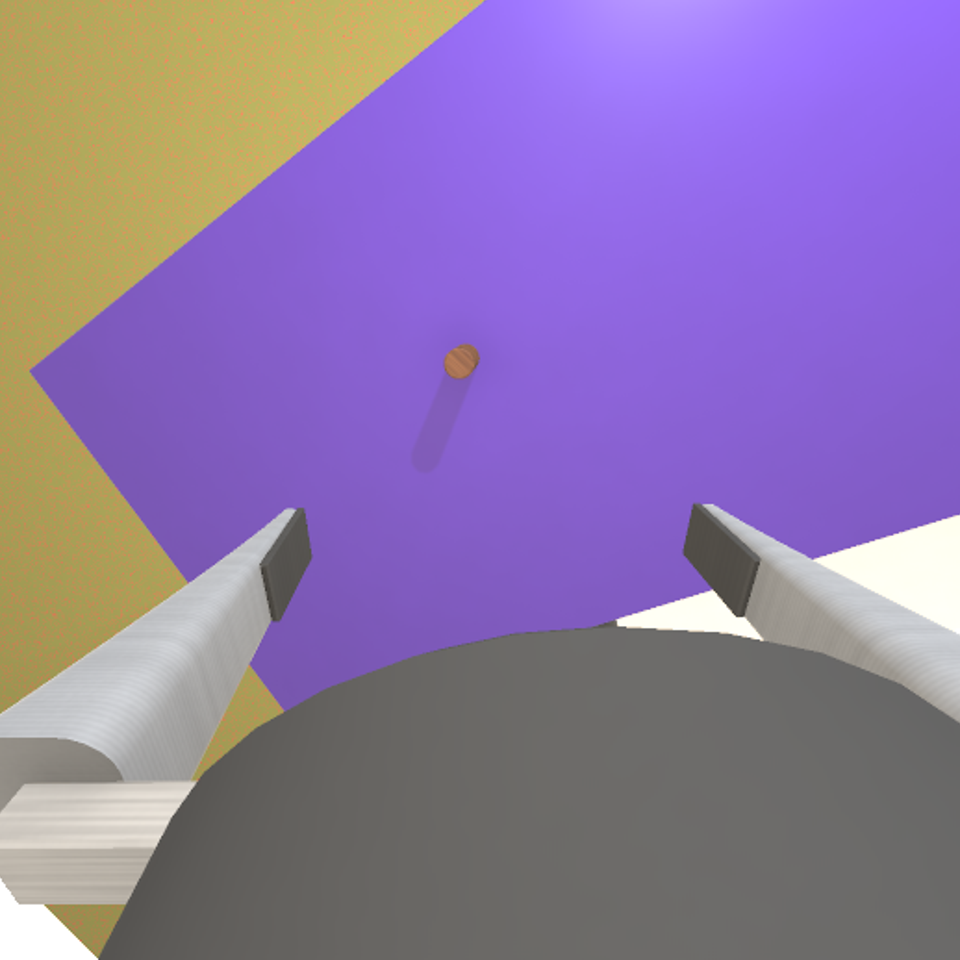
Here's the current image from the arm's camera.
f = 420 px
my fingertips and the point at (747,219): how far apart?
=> 13.1 inches.
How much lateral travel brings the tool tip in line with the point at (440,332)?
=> 0.8 inches left.
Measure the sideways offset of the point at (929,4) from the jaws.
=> 10.8 inches right.
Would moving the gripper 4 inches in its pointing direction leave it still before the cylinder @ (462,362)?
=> Yes.
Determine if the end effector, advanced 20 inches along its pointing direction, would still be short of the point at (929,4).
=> No.
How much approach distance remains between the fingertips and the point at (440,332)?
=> 11.1 inches.
